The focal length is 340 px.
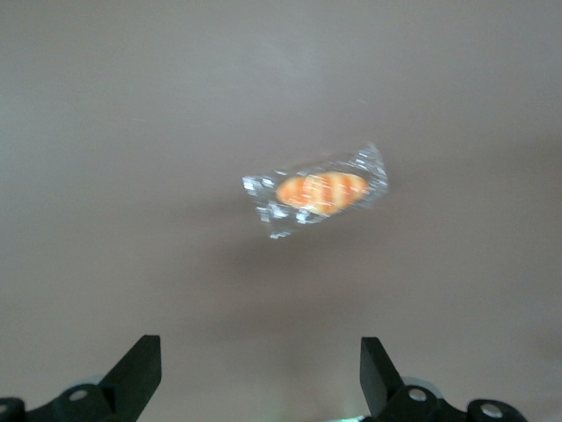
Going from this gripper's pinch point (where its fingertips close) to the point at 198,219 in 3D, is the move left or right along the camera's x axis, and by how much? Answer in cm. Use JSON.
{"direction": "left", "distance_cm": 12.3}

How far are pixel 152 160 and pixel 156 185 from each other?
0.040 metres

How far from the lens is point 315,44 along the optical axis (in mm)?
482

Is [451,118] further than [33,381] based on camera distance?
No

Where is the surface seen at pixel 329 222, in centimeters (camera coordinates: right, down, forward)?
(7.4, 1.1, 54.7)

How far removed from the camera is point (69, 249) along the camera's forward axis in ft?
1.823

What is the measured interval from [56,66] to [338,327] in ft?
1.949

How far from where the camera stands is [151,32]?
1.559ft

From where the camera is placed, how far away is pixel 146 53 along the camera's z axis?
0.482 m

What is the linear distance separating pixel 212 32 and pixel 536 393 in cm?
82.5

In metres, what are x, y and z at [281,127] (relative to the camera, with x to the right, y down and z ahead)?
(-0.003, -0.133, 0.511)

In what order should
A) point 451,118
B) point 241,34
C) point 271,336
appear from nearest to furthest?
point 241,34, point 451,118, point 271,336

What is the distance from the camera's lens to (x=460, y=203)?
54.3cm

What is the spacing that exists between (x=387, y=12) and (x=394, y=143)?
0.181m

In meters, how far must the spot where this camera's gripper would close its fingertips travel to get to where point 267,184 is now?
0.380

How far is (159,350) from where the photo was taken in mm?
152

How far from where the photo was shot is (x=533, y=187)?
53.8 centimetres

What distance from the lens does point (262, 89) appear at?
49.7cm

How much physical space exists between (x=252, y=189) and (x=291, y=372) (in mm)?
337

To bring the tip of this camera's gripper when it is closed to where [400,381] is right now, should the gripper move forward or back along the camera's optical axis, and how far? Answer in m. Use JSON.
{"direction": "back", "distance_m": 0.051}

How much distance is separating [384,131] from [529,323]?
42.7 cm

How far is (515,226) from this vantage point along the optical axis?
0.553 meters

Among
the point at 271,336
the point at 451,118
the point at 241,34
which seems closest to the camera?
the point at 241,34

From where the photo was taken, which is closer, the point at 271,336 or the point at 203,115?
the point at 203,115

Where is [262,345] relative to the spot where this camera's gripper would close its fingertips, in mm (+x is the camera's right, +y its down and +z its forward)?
(-25, 176, 432)

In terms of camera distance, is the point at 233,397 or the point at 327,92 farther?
the point at 233,397

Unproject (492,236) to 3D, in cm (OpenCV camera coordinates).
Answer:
(34.3, 3.5, 55.7)
